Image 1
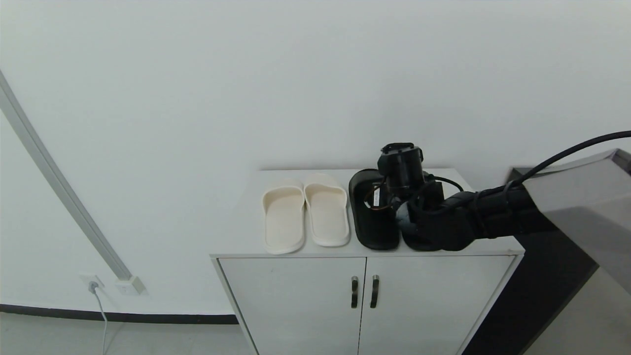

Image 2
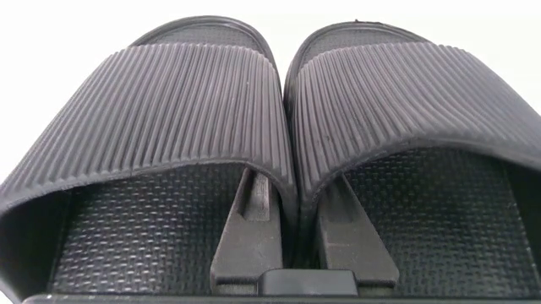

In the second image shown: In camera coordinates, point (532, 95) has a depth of 25.7 centimeters.
